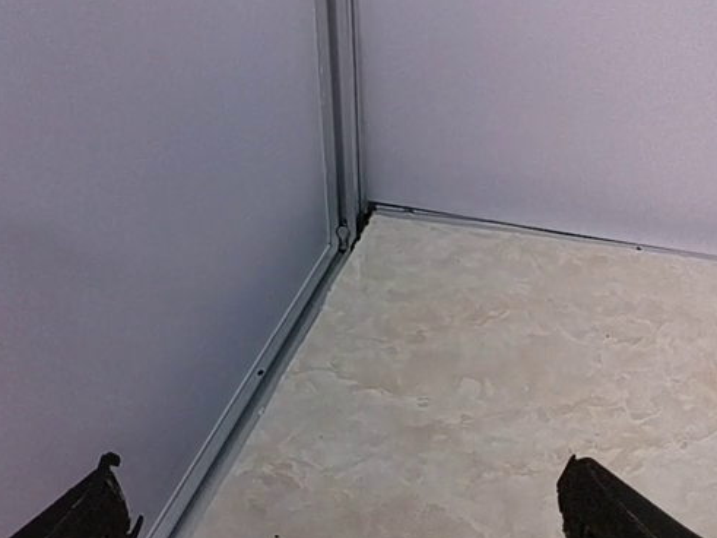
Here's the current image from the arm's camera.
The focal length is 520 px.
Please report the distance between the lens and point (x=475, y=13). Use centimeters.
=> 39.4
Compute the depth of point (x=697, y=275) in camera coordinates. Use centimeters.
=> 38.2
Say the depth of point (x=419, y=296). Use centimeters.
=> 38.1
